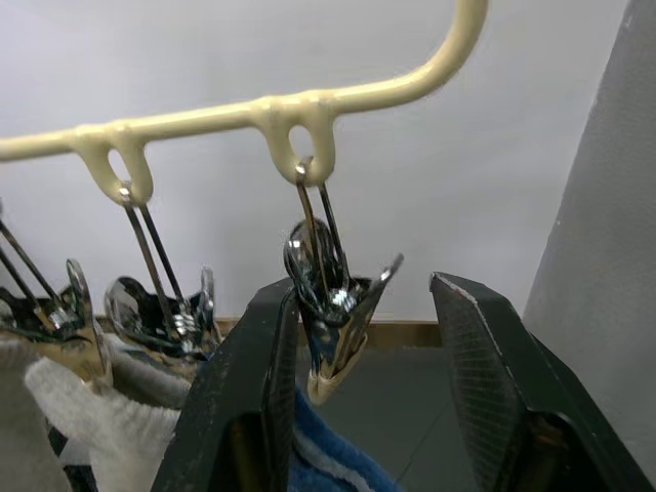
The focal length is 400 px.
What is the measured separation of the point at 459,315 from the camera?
86 millimetres

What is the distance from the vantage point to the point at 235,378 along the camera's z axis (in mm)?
65

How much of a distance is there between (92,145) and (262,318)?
76mm

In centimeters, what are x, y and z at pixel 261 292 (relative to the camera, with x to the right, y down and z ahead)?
(-1.5, 1.1, 9.1)

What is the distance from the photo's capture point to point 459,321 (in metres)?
0.086

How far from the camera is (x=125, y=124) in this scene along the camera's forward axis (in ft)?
0.358

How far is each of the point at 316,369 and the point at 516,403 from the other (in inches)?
2.89

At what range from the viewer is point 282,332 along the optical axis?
0.250 feet

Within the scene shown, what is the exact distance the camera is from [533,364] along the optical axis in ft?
0.216

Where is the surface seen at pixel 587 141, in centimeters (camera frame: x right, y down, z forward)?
(45.8, -18.1, 70.9)

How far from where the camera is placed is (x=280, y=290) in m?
0.090

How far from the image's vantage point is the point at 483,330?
0.242 ft

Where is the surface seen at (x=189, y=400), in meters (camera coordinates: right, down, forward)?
(-0.023, 0.025, 0.064)

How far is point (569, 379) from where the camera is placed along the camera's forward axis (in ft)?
0.214
